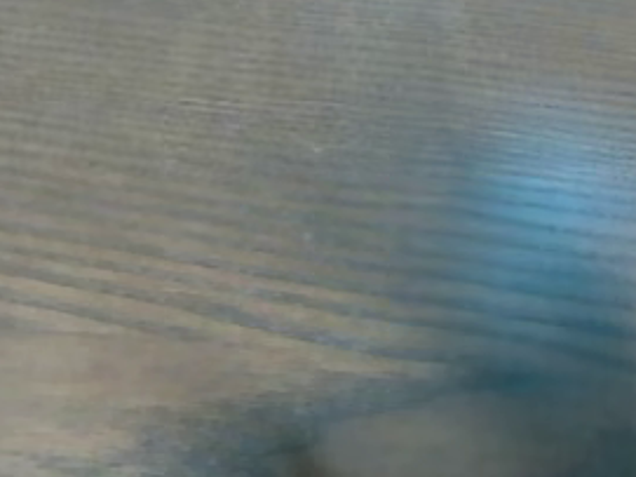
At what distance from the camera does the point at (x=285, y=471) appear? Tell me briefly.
The distance between the lens and the point at (x=285, y=471) is 194 mm.
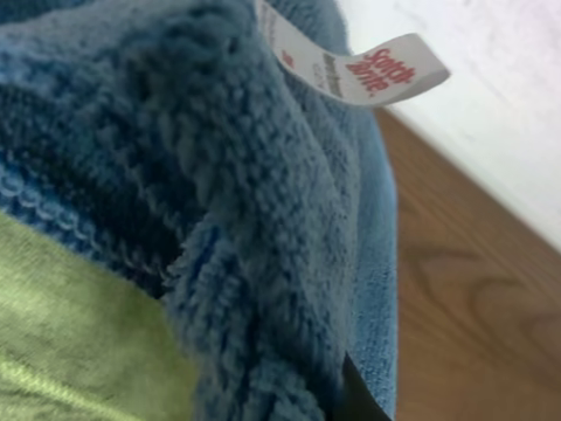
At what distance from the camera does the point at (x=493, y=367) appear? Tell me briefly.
The distance between the lens and the point at (x=493, y=367) is 394 mm.
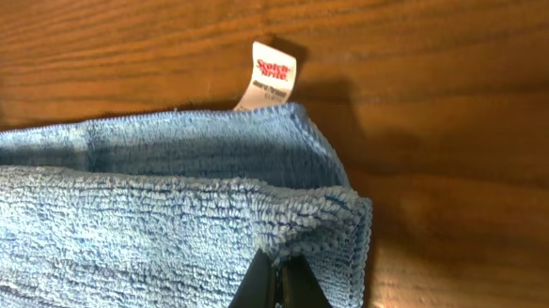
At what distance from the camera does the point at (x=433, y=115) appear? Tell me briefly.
The distance between the lens and the point at (x=433, y=115) is 105 mm.
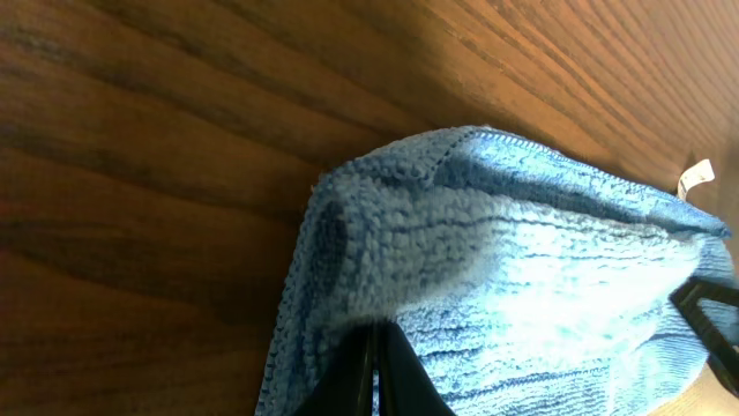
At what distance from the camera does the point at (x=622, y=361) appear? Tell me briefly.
The distance between the lens and the point at (x=622, y=361) is 191 mm.
